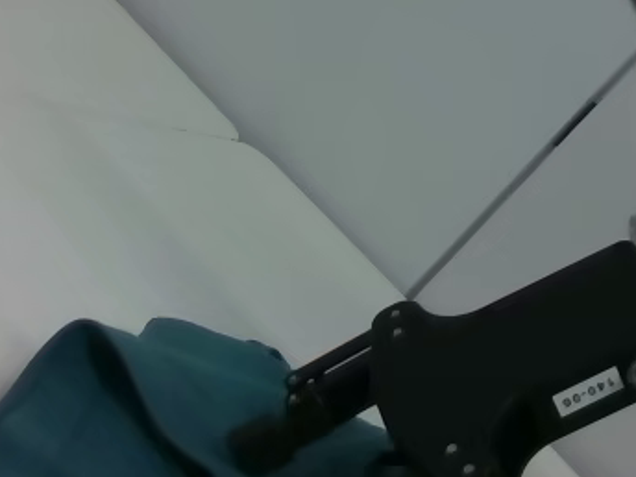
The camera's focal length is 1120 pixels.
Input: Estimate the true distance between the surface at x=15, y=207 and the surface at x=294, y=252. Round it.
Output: The distance of the surface at x=15, y=207 from the surface at x=294, y=252 is about 28 centimeters.
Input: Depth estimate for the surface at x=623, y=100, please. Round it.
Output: Looking through the camera, the surface at x=623, y=100 is about 80 centimeters away.
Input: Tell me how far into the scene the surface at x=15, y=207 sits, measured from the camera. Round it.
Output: The surface at x=15, y=207 has a depth from the camera of 51 centimeters.
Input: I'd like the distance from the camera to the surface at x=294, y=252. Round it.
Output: In camera coordinates, the surface at x=294, y=252 has a depth of 76 centimeters.
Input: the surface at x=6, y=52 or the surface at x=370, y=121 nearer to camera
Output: Looking at the surface at x=6, y=52 and the surface at x=370, y=121, the camera sits closer to the surface at x=6, y=52.
